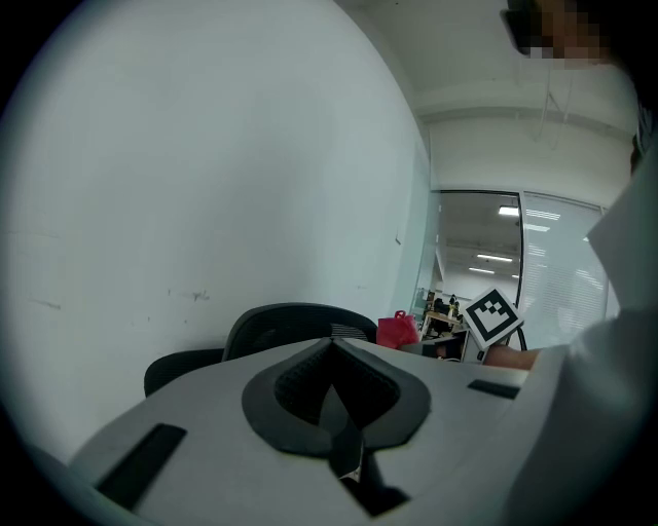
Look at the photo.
| the spot at pixel (x=397, y=184) camera depth (cm) | 72.7 |
| the spot at pixel (x=438, y=229) depth estimate (cm) | 148.1 |
| camera proximity the spot at pixel (x=272, y=188) vs the spot at pixel (x=457, y=292) | spot at pixel (x=272, y=188) |
| depth of the spot at pixel (x=334, y=125) (cm) | 37.4 |
| closest between the spot at pixel (x=413, y=236) and the spot at pixel (x=264, y=181) | spot at pixel (x=264, y=181) |
